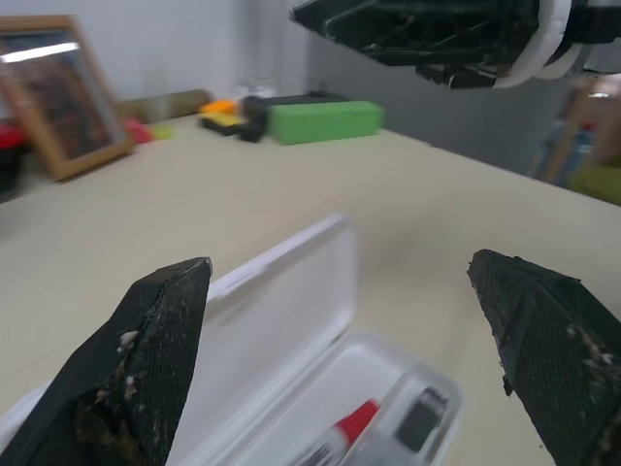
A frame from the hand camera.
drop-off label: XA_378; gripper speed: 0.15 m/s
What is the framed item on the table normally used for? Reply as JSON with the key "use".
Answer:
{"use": "displaying a picture"}
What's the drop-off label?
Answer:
The drop-off label is XA_378.
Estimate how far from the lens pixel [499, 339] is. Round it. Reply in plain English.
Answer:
The camera's distance to pixel [499, 339] comes out to 9 cm.
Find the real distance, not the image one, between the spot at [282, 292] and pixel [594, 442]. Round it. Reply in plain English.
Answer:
distance from the spot at [282, 292] to pixel [594, 442] is roughly 16 cm
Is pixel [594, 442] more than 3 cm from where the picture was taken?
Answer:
yes
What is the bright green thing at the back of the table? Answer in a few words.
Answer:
A green box-shaped block
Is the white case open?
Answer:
Yes, the white case is open.
